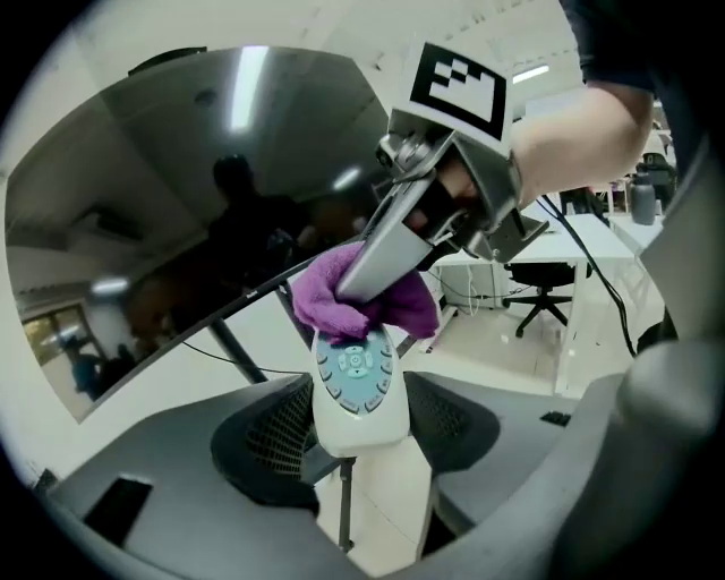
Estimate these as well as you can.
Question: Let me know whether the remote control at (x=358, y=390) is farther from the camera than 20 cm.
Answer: nope

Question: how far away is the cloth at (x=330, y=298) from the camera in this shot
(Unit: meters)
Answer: Its depth is about 0.111 m.

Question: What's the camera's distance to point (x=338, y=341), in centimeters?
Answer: Maybe 10.8 cm.

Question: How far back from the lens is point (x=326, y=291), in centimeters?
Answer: The camera is 11.1 cm from point (x=326, y=291).

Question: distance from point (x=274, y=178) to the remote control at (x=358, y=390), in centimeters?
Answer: Best guess: 39.0 cm.

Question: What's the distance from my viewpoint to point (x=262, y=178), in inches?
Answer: 11.0 in.

